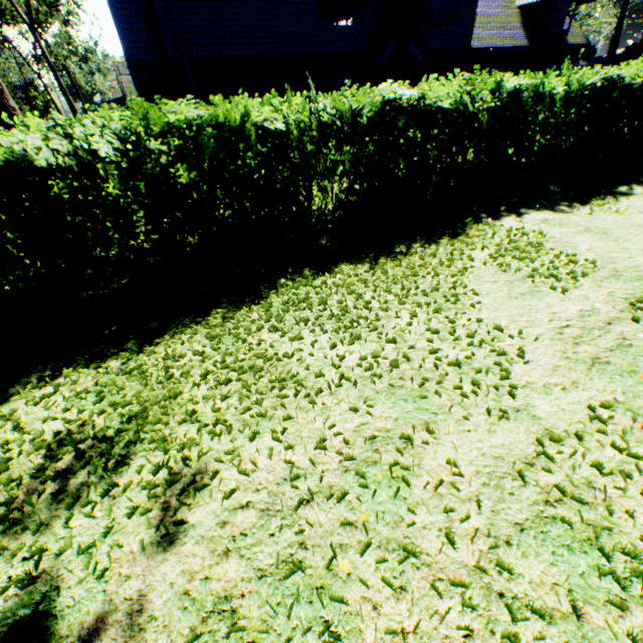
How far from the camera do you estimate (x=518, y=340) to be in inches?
146

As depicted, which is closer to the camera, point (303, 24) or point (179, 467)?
point (179, 467)

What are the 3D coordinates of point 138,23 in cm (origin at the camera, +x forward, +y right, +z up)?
(1123, -640, 1040)

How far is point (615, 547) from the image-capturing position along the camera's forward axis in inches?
80.7

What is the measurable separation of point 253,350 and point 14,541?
2493 mm

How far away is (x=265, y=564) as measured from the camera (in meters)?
2.17

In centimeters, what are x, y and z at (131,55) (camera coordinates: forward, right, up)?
(1168, -692, 965)

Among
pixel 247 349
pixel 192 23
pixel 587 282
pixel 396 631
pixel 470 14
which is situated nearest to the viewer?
pixel 396 631

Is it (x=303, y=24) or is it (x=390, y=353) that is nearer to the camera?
(x=390, y=353)

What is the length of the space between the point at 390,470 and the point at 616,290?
13.7 feet

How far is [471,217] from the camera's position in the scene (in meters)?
6.90

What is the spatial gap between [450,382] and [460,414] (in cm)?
40

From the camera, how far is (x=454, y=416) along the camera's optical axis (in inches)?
116

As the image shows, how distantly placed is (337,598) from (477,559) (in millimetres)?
927

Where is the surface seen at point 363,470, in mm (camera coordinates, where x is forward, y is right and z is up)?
(2605, 338, -1209)

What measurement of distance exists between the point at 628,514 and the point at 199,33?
16.5 metres

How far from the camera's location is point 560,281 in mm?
4605

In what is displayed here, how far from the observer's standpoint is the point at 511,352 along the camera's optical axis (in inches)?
140

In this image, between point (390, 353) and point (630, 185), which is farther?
point (630, 185)

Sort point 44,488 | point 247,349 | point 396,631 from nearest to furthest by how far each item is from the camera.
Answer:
point 396,631, point 44,488, point 247,349

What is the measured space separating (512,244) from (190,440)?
576cm

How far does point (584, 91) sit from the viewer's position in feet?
28.3

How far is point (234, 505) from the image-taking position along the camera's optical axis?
98.1 inches
